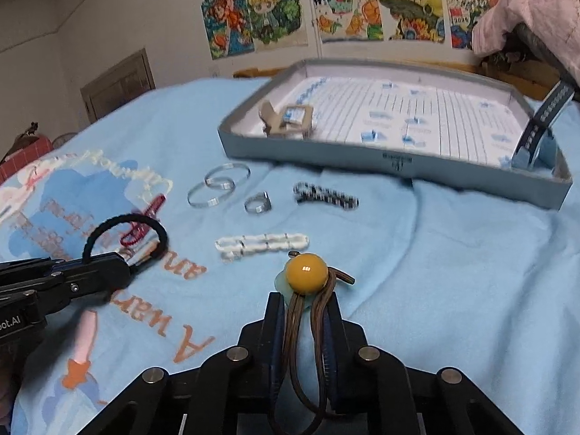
> Is the yellow bead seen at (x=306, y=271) wider than 3.2 cm across?
a. Yes
b. No
b. No
> To get to the shallow grey tray seen at (x=515, y=184) in this view, which way must the yellow bead slide, left or right?
a. right
b. left
a. right
> Compared with the shallow grey tray seen at (x=515, y=184), which side is the beige clip on in the image, left or right?
a. left
b. right
a. left
